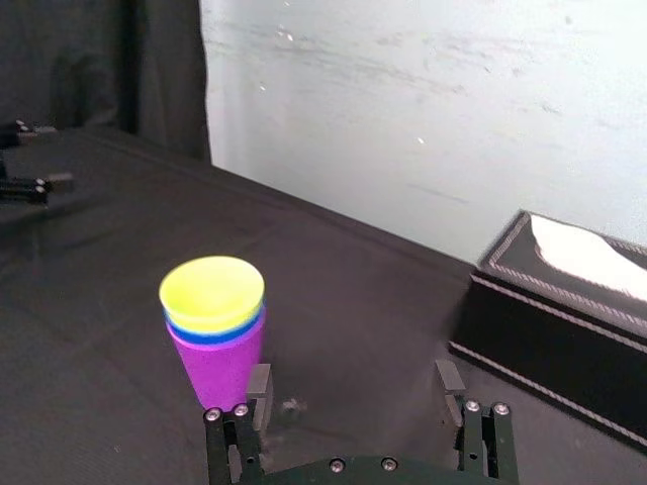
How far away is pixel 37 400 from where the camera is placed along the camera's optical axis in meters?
0.295

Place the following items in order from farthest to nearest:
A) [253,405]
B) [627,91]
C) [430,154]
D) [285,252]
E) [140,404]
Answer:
[430,154], [627,91], [285,252], [140,404], [253,405]

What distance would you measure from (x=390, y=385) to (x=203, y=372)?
0.493ft

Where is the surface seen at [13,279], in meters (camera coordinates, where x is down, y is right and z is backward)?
(0.032, -0.325, -0.409)

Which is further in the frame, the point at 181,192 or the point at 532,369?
the point at 181,192

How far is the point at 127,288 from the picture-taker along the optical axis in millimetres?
407

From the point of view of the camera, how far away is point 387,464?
11.8cm

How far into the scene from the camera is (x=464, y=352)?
343 millimetres

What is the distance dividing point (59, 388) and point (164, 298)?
149 mm

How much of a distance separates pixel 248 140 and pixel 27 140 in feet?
2.029

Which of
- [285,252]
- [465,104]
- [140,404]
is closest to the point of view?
[140,404]

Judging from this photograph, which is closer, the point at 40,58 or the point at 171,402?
the point at 171,402

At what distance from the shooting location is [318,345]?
0.355 m

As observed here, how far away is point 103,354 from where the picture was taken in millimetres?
334

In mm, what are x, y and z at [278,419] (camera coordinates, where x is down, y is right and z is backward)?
(126, -36, -292)

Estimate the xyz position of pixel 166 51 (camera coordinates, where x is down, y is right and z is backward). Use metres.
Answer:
(-0.411, -0.334, -0.819)

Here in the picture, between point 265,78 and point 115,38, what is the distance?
29.9 centimetres

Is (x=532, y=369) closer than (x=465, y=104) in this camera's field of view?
Yes

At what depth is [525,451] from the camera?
0.281 meters

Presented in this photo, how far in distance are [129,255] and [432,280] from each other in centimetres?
34.4

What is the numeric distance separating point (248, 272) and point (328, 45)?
0.636 meters

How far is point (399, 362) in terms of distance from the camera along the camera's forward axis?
0.343 m

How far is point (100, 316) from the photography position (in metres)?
0.371
